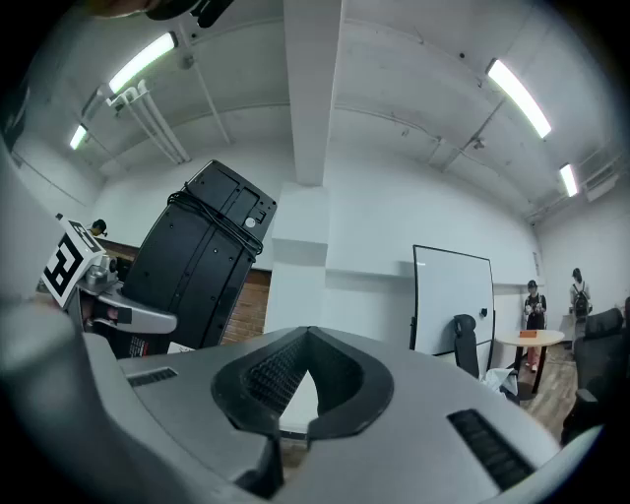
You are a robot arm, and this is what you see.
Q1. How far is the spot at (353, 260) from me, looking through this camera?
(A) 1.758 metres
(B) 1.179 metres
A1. (B)

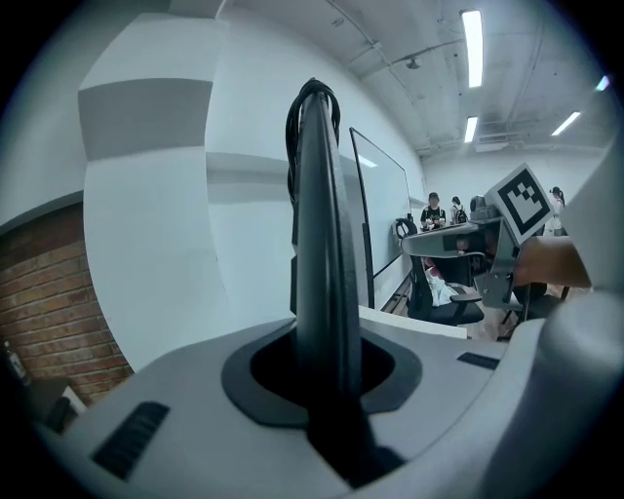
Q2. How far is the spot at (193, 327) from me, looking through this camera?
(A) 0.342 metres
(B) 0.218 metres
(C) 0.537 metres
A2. (A)

